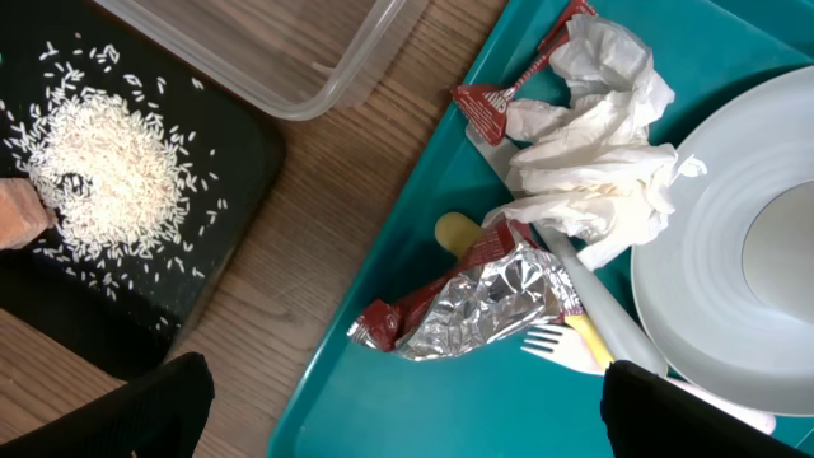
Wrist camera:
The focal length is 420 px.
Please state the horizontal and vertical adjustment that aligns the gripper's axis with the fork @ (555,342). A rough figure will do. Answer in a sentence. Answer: It's 89 mm to the right and 98 mm down.
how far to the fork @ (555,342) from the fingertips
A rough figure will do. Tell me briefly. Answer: 181 mm, roughly.
